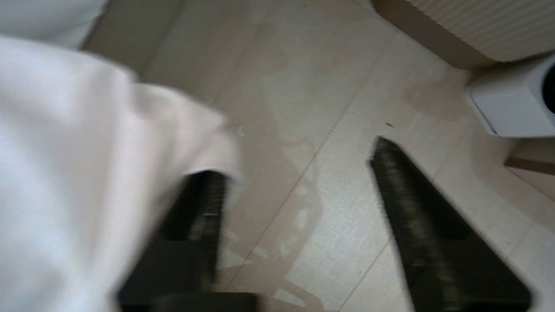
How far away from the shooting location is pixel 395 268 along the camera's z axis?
67.1 cm

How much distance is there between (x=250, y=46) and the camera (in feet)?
2.021

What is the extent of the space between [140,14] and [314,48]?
33.7 centimetres

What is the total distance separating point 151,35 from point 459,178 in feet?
2.262

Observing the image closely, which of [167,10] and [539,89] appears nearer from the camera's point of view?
[539,89]

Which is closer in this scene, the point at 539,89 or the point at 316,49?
the point at 539,89

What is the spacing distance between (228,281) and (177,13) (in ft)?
1.790

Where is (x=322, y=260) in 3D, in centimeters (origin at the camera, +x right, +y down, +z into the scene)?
(9.4, 22.1, 66.6)

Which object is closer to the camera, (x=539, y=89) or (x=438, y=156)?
(x=539, y=89)

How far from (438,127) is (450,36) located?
0.606 ft

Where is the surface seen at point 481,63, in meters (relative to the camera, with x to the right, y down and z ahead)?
(0.374, -0.171, 0.573)

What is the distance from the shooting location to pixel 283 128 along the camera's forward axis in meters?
0.636

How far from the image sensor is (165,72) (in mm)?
614

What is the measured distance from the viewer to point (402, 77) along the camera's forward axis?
637 mm

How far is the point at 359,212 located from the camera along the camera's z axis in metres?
0.658

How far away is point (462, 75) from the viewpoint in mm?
642

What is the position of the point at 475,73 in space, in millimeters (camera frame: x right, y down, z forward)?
(407, -170, 642)

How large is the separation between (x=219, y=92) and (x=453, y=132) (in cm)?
48.8

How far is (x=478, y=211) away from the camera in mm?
674

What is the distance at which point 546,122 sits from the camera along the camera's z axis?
20.02 inches

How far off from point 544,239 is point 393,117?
447mm
